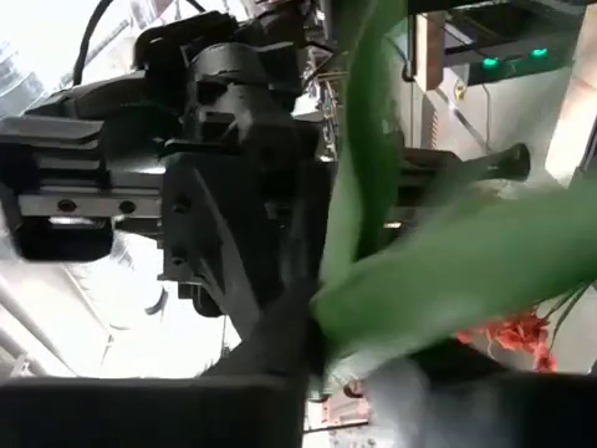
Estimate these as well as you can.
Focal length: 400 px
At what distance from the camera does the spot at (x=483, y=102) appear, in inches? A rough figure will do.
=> 118
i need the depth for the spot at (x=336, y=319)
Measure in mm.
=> 83
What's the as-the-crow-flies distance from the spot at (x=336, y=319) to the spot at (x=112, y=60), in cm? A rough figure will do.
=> 390
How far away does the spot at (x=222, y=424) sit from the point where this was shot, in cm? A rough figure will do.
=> 4
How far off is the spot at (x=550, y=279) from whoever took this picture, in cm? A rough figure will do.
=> 6
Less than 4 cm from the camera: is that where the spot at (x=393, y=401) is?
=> No
